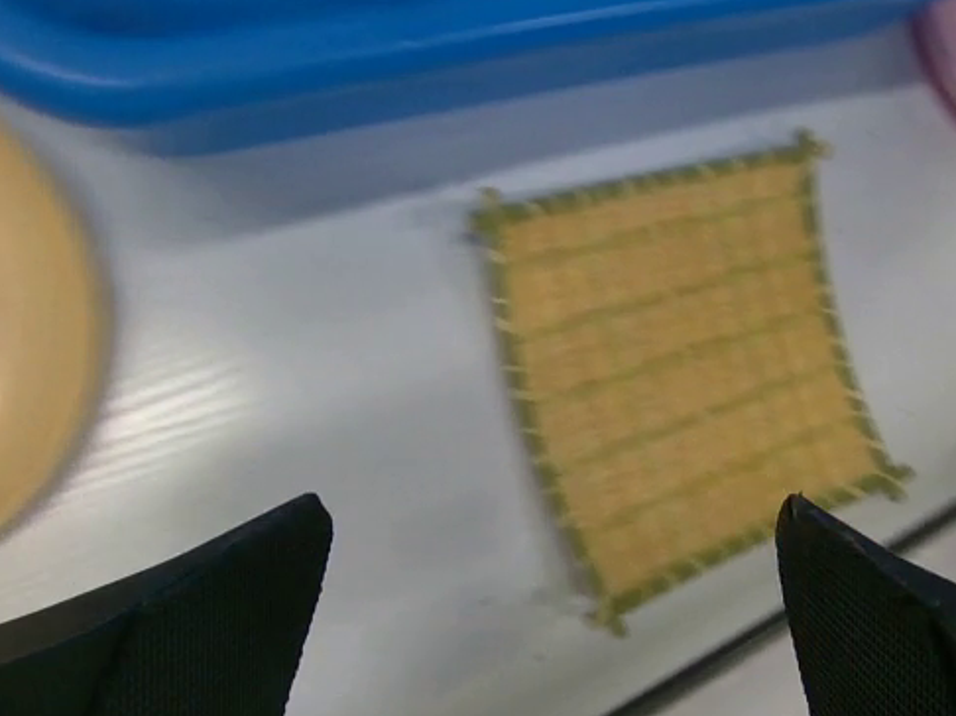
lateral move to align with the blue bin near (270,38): 3.0 inches left
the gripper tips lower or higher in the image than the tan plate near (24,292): lower
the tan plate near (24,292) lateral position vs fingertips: 8.0 inches left
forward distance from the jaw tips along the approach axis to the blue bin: 4.7 inches
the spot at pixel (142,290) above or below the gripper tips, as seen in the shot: above
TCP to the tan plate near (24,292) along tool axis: 5.3 inches
